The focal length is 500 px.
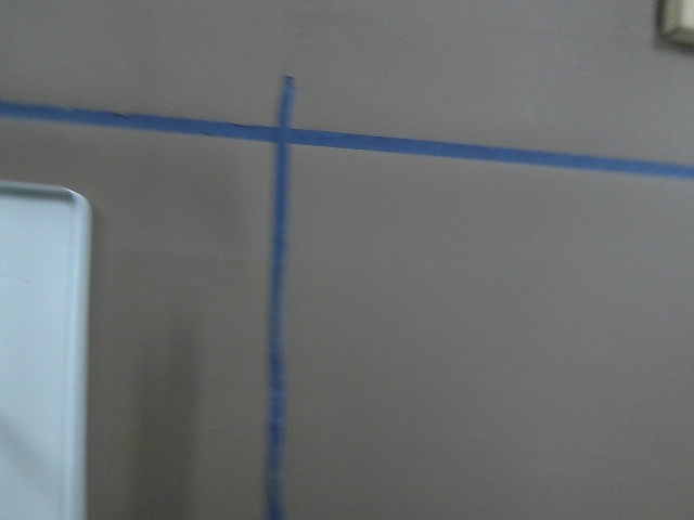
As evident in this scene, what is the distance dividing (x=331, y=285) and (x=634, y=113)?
0.24m

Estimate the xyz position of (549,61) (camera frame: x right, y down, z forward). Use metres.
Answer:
(0.136, -0.136, 0.339)

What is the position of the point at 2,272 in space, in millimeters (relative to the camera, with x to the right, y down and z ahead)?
(-213, 6, 310)

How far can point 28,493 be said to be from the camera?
0.31 m

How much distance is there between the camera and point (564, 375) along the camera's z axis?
335 millimetres

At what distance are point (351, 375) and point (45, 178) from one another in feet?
0.75

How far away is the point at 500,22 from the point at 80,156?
0.940ft

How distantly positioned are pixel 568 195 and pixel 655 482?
0.20 m

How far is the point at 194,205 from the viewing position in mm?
321

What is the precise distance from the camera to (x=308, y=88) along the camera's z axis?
1.073 ft

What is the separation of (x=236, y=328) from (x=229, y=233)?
61 millimetres

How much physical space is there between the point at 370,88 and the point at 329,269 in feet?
0.40

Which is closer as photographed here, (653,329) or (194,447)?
(194,447)

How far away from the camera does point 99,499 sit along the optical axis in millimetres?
313

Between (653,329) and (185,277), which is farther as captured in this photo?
(653,329)

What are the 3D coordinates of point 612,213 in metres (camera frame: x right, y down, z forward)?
(0.178, -0.033, 0.340)

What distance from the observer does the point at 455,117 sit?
334mm

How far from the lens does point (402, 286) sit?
1.079ft

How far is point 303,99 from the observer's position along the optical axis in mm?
327

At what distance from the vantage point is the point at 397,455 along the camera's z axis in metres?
0.33
